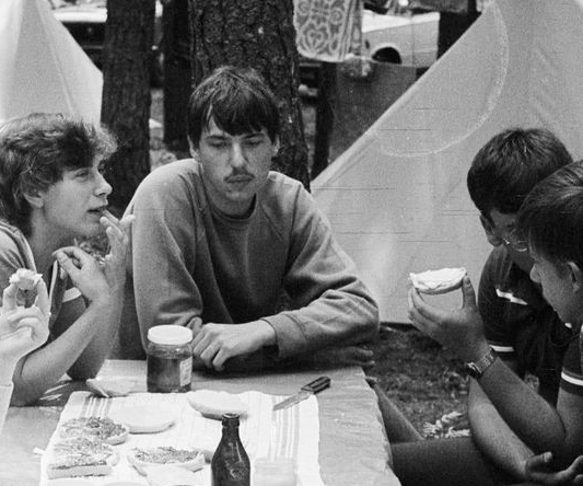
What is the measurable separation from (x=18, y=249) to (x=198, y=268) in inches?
25.0

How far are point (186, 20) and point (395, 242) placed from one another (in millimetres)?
3799

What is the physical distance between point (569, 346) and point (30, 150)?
1408 mm

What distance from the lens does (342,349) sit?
3780 millimetres

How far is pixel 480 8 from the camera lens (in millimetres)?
6742

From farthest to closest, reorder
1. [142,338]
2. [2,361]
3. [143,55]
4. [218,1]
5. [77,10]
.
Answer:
[77,10] → [143,55] → [218,1] → [142,338] → [2,361]

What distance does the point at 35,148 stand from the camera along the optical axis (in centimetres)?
333

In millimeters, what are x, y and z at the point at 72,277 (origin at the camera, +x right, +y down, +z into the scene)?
(-548, 86, 3304)

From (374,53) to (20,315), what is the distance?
12.7 metres

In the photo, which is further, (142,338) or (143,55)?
(143,55)

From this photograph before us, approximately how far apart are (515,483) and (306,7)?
4584 mm

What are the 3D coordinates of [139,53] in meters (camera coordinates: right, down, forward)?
(-0.92, -1.15, 8.02)

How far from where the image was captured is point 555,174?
101 inches

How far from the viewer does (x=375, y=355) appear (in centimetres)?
686

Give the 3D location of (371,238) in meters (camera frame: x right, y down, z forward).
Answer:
(0.41, -0.02, 6.80)

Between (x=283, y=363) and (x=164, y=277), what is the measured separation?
410 millimetres

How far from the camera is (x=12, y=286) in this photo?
289 cm

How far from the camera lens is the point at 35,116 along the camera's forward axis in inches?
136

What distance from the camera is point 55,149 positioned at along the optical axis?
333cm

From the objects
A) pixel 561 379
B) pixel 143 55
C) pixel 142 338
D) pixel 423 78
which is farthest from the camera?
pixel 143 55

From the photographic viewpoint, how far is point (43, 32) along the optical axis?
13148 mm

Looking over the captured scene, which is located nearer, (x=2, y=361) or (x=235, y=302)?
(x=2, y=361)

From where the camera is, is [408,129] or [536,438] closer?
[536,438]
